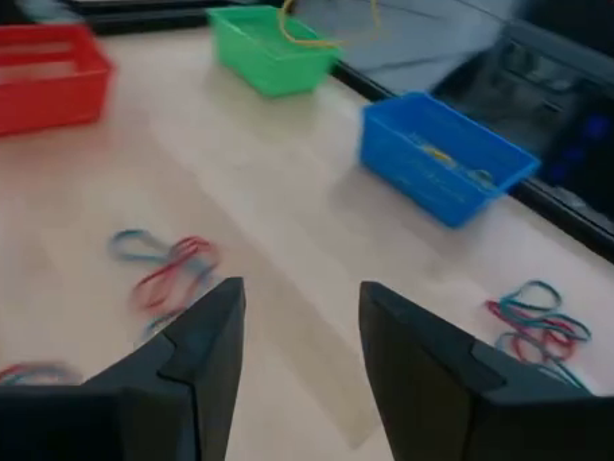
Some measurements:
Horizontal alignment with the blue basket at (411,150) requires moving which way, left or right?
right
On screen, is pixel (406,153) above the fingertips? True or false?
True.
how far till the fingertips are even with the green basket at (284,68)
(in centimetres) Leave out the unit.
44.5
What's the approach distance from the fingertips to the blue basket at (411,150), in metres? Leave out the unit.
0.306
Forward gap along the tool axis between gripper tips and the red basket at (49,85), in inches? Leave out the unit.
11.7
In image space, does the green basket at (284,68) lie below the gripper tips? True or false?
False.
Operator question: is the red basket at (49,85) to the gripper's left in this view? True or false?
True.
